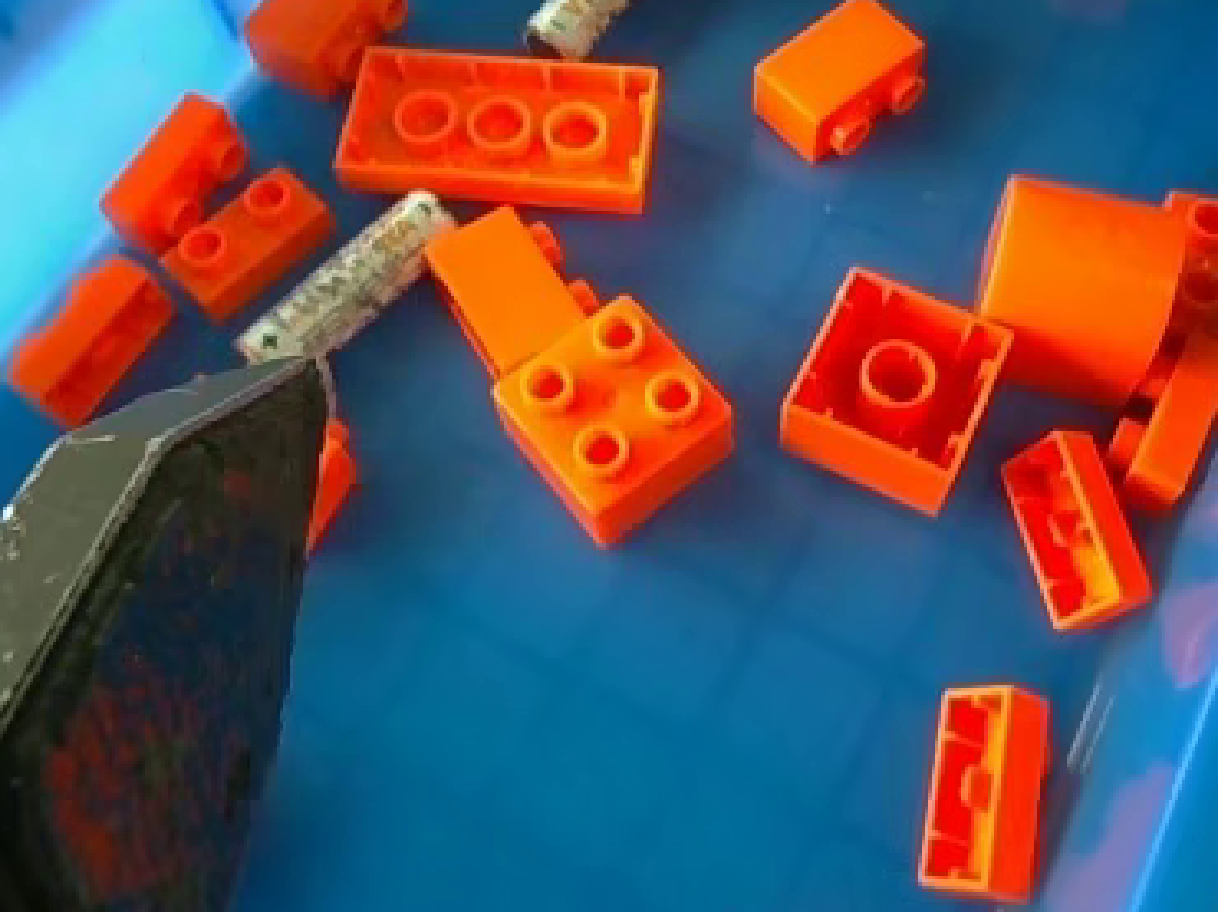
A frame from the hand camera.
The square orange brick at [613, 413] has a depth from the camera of 21.6 cm.
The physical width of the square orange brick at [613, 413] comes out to 3.1 cm.
